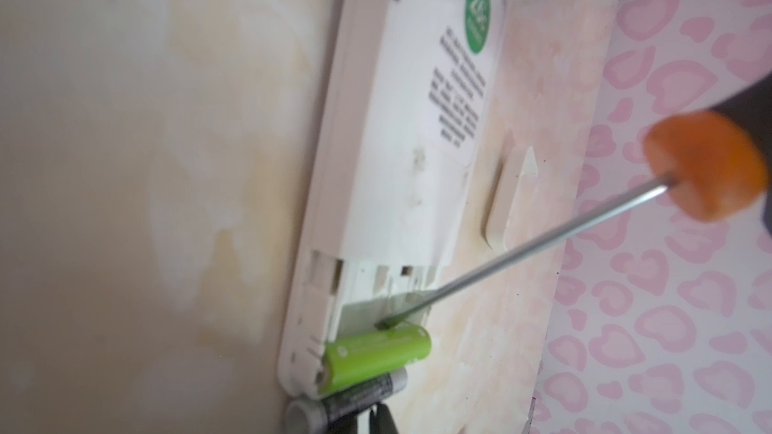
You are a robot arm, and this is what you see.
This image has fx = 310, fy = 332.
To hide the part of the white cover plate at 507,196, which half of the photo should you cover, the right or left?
right
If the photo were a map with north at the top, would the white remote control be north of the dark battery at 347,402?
yes
